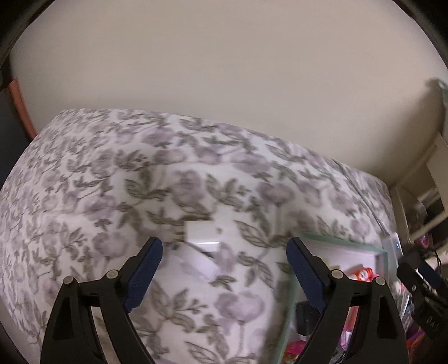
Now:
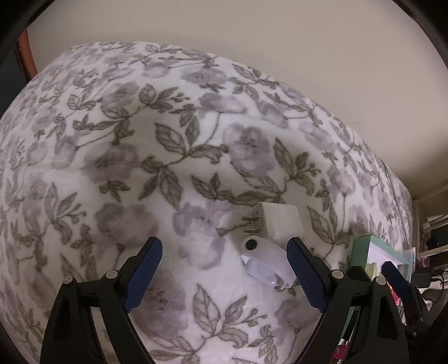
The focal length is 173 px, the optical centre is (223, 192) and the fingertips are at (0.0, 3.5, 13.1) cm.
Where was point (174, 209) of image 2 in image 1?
[137, 232]
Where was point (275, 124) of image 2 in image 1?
[209, 163]
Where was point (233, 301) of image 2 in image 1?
[178, 292]
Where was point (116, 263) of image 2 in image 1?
[105, 268]
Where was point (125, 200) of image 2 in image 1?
[109, 229]
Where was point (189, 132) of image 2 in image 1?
[145, 182]
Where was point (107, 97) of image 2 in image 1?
[94, 162]
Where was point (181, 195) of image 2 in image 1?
[141, 224]
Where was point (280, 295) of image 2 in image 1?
[215, 289]
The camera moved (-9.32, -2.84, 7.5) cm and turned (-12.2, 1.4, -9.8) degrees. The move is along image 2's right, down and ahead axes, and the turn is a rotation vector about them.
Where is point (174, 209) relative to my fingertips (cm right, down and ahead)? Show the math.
Match in image 1: (137, 232)
Lens distortion: too large to triangulate
Depth ≈ 15.9 cm
Right of the camera = (x − centre x) × depth / focal length = (174 − 223) × 15.9 / 173 = -4.5 cm
Down from the camera = (y − centre y) × depth / focal length = (209 − 192) × 15.9 / 173 = 1.6 cm
Offset = (right, down, depth) − fingertips = (-4.5, 1.6, 15.9) − (0.0, 3.5, 13.1) = (-4.5, -1.9, 2.8) cm
If I closed now, would that point be between the fingertips? no
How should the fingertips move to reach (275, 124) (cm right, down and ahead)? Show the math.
Match in image 1: (209, 163)
Lens distortion: too large to triangulate
Depth ≈ 22.3 cm
Right of the camera ≈ 7.4 cm
Down from the camera ≈ -9.6 cm
Offset = (right, down, depth) − fingertips = (7.4, -9.6, 22.3) − (0.0, 3.5, 13.1) = (7.4, -13.1, 9.2) cm
If I closed now, would that point be between the fingertips? no
